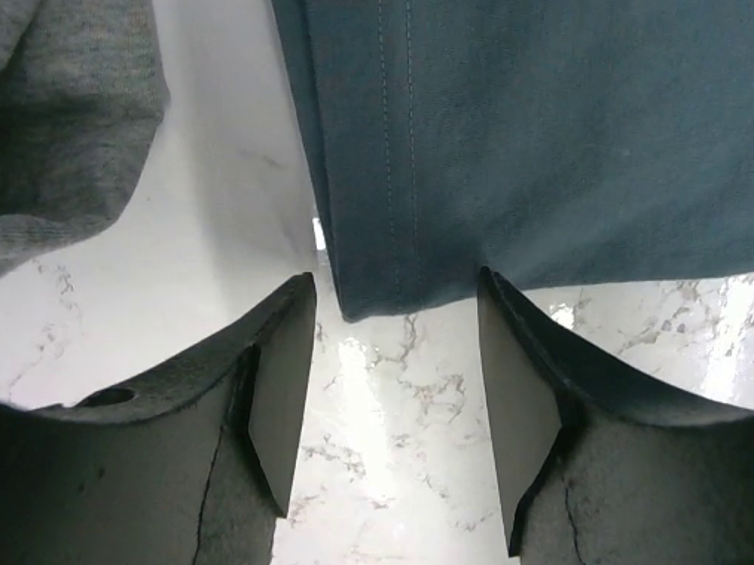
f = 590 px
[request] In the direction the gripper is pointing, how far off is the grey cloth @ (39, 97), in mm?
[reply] 15
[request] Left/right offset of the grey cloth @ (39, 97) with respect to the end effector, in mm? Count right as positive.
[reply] -73
